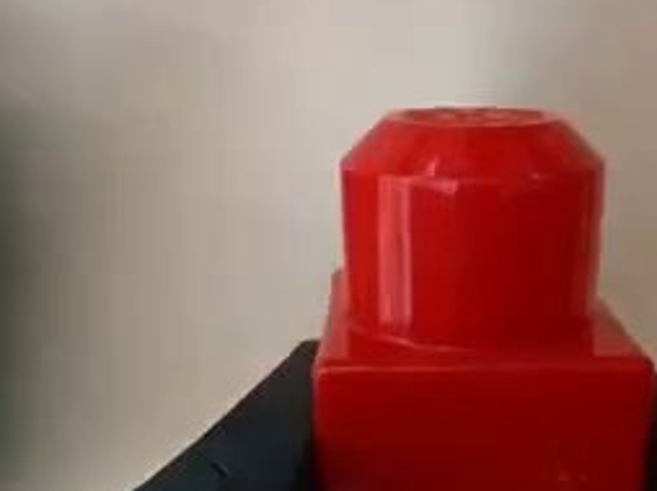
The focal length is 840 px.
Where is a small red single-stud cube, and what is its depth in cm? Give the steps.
Location: (484, 373)
Endpoints: (317, 401), (650, 406)
Size in the image = √((650 − 317)² + (406 − 401)²) = 333 px
True size ≈ 3.1 cm
Depth = focal length × true size ÷ size in the image = 840 × 3.1 ÷ 333 = 7.8 cm
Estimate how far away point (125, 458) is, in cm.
20.4
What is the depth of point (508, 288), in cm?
7.9
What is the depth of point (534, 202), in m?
0.078
